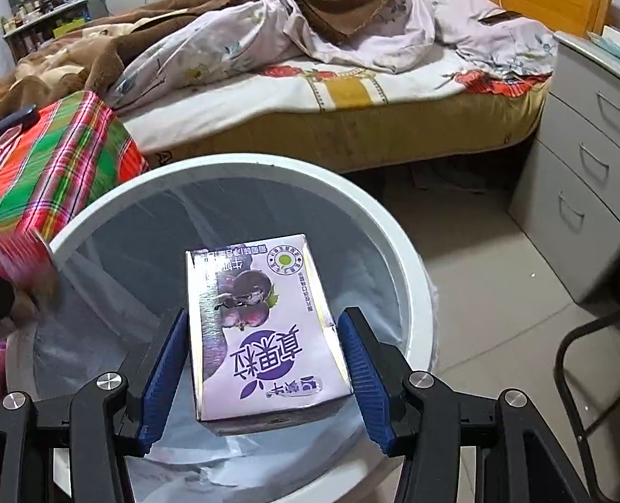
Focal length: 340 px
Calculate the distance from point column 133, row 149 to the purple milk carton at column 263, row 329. Roughly 475 mm.
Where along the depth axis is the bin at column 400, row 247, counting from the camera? Roughly 176 mm.
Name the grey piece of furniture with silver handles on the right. A chest of drawers
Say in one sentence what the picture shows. A gripper is holding a purple drink carton above a lined bin in a bedroom.
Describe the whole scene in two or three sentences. A gripper with blue pads holds a small purple carton with fruit pictures over a round, lined bin. Behind it is an unmade bed with floral bedding and a brown blanket, with a grey drawer unit to the right. A bright plaid cloth is on the left, and the floor is covered in pale tiles.
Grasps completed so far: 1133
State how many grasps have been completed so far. So far, 1133 grasps have been completed.
